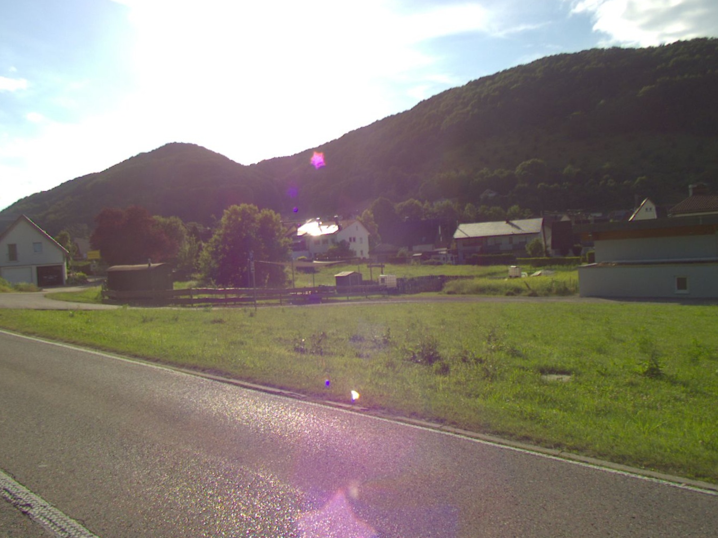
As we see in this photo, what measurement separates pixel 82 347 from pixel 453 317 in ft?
45.2

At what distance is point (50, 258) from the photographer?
61294 millimetres

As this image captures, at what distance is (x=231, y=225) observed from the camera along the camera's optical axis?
5527 centimetres

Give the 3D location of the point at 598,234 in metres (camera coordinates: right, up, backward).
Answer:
(16.23, 2.36, -38.30)

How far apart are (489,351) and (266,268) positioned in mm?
44611

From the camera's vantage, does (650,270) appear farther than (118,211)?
No

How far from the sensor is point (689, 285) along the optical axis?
3305cm

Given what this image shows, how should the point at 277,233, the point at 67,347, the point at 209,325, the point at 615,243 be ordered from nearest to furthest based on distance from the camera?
the point at 67,347 → the point at 209,325 → the point at 615,243 → the point at 277,233

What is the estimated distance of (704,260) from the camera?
111ft

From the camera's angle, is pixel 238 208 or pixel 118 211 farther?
pixel 118 211

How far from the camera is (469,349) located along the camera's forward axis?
9973 millimetres

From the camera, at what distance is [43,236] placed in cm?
6066

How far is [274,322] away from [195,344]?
6506 millimetres

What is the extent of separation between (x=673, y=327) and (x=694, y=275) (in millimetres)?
17908

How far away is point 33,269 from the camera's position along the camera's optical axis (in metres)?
52.3

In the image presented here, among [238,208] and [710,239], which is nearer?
[710,239]

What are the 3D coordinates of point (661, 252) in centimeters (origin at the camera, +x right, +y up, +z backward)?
(1897, 105, -3596)

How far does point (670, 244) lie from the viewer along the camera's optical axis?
35.6m

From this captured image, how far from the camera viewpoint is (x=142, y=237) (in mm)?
65577

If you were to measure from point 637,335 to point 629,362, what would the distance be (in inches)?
268

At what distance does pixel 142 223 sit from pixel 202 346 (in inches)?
2407

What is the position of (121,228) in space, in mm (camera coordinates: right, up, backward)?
(-31349, 5166, -66531)

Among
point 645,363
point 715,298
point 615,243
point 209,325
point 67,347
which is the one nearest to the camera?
point 67,347
